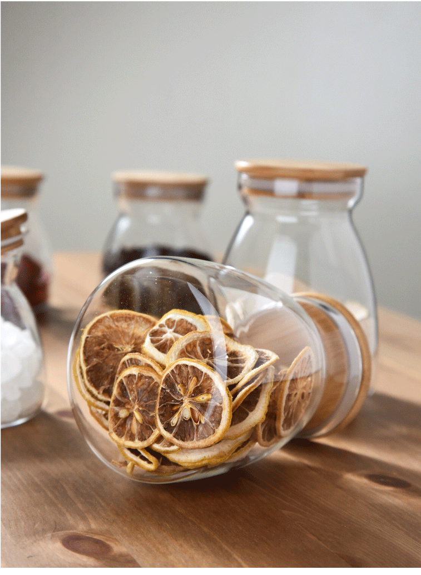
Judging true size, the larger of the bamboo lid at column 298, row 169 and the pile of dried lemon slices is the pile of dried lemon slices.
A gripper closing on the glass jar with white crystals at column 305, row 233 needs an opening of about 10 centimeters.
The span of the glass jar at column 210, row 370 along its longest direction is 16 centimeters.
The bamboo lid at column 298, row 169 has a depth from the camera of 55 centimeters.
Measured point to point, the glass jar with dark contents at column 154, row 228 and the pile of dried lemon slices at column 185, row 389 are 39 centimeters apart.
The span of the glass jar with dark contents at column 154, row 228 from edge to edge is 9 centimeters.
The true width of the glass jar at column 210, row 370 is 11 centimeters.
